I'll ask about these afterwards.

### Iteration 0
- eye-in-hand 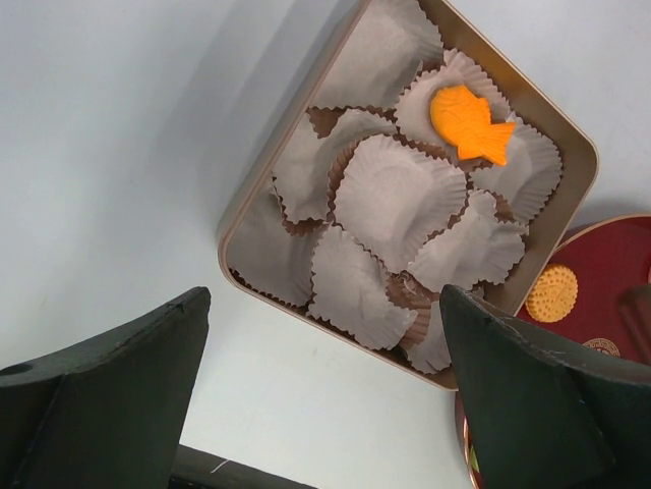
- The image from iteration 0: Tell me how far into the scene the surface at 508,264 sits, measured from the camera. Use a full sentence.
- The camera is separated from the surface at 508,264 by 27.4 centimeters.
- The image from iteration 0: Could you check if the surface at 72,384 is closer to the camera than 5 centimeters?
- nope

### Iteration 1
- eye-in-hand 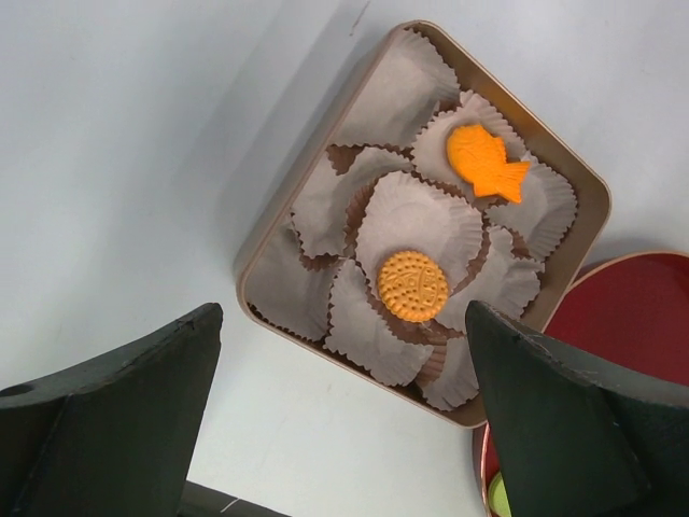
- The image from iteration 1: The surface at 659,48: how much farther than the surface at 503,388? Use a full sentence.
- Relative to the camera, the surface at 659,48 is deeper than the surface at 503,388 by 22.0 centimeters.
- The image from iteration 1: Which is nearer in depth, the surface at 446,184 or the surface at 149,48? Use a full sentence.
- Between the surface at 446,184 and the surface at 149,48, the lens is nearest to the surface at 149,48.
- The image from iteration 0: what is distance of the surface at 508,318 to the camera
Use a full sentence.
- The surface at 508,318 has a depth from the camera of 10.8 centimeters.
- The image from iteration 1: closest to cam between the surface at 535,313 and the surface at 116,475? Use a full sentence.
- Comparing how far the surface at 535,313 and the surface at 116,475 are from the camera, the nearer is the surface at 116,475.
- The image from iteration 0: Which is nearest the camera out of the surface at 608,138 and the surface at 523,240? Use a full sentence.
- Comparing how far the surface at 608,138 and the surface at 523,240 are from the camera, the nearer is the surface at 523,240.
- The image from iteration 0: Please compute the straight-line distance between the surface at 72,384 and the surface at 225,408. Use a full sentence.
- A straight line from the surface at 72,384 to the surface at 225,408 would be 21.9 centimeters long.
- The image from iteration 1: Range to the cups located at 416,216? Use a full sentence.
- The z-distance from the camera to the cups located at 416,216 is 28.9 centimeters.
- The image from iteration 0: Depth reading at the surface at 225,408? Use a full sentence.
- The estimated depth of the surface at 225,408 from the camera is 27.1 centimeters.
